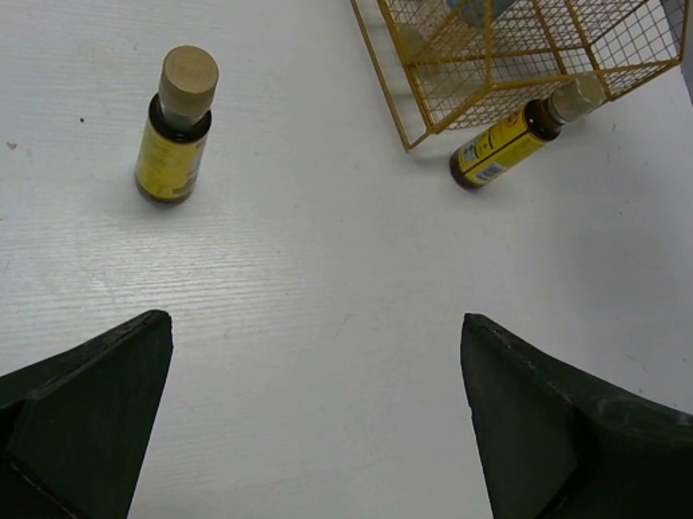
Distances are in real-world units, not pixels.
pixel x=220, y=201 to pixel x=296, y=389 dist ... 158 millimetres.
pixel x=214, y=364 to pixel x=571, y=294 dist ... 362 millimetres.
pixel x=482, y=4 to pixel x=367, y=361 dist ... 304 millimetres.
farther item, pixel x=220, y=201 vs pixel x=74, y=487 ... Pixel x=220, y=201.
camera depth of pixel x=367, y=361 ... 428 millimetres.
